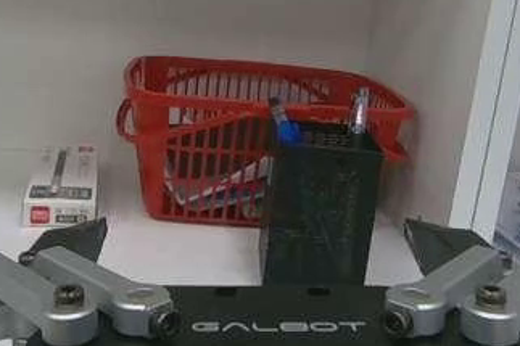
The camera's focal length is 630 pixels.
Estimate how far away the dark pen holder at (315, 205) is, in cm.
42.8
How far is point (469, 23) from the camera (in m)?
0.47
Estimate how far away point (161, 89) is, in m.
0.66
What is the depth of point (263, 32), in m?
0.67
